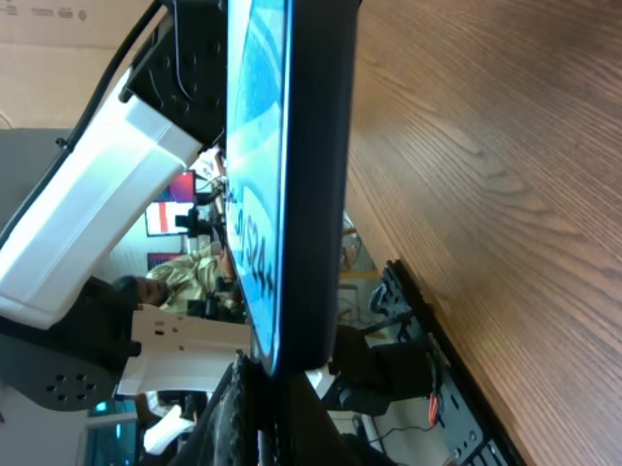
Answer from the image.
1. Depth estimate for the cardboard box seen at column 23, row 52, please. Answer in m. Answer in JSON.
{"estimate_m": 0.690}
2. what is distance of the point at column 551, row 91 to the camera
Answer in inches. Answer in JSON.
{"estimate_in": 14.0}
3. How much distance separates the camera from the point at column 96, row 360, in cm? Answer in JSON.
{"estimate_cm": 31.8}
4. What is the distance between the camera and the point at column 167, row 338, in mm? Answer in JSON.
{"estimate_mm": 363}
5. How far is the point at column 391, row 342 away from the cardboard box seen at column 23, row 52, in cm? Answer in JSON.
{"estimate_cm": 77.2}
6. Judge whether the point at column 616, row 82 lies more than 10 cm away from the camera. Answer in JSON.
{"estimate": true}
